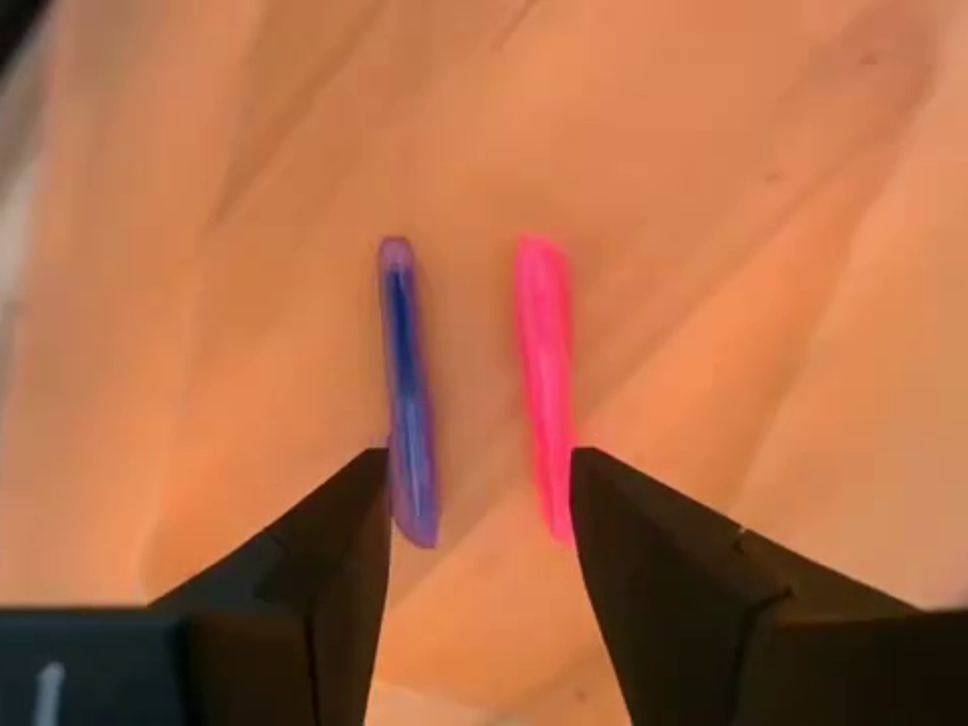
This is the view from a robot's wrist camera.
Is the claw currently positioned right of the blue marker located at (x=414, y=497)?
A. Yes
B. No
A
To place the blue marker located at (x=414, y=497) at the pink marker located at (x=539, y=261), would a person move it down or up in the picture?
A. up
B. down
A
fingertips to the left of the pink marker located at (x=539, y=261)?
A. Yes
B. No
A
